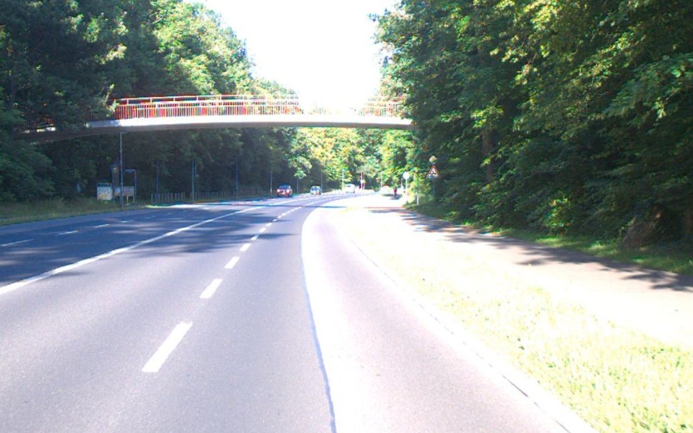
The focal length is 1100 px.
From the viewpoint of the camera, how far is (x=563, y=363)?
9679 mm

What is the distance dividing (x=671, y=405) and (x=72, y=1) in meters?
60.1

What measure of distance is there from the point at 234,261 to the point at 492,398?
13928mm

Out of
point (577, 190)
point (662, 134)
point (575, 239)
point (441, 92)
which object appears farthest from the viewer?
point (441, 92)

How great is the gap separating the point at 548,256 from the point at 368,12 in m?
23.8

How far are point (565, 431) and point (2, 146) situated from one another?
5751 centimetres

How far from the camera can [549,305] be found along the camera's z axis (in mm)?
13450

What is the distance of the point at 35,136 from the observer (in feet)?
235

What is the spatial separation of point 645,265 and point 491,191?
64.2ft

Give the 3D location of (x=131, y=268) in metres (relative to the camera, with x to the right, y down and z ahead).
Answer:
(-3.77, 0.87, 19.09)

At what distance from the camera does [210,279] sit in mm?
17440

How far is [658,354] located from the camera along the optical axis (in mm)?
9641

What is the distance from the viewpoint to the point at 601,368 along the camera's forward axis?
29.7 ft

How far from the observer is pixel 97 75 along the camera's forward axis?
2717 inches

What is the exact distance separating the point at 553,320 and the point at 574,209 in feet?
71.9

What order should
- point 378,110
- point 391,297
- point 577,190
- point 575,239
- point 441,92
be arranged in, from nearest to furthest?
point 391,297 < point 575,239 < point 577,190 < point 441,92 < point 378,110

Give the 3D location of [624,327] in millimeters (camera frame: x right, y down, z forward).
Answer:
(2892, 1094, 11568)

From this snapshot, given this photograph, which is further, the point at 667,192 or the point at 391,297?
the point at 667,192

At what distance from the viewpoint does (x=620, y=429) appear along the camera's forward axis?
7118 millimetres

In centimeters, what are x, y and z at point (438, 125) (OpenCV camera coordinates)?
(382, -362, 4585)

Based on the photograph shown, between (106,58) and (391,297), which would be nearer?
(391,297)

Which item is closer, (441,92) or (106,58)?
(441,92)

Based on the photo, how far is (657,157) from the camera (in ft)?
83.6
